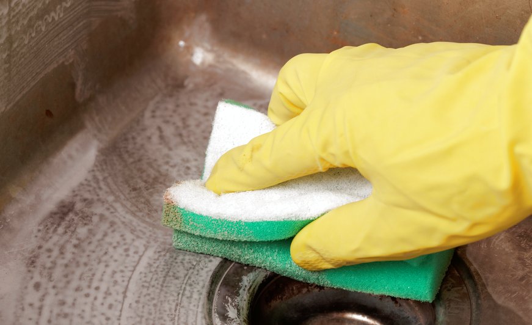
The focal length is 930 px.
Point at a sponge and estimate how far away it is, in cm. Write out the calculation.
Pixel: (282, 220)
Opposite edges: (177, 183), (438, 286)
Size in pixels = √((438 − 177)² + (286 − 183)²) = 281 px
True size ≈ 11.0 cm
Depth = focal length × true size ÷ size in pixels = 930 × 11.0 ÷ 281 = 36.4 cm
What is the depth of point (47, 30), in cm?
41.0
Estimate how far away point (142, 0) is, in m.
0.462
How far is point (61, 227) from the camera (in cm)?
40.7
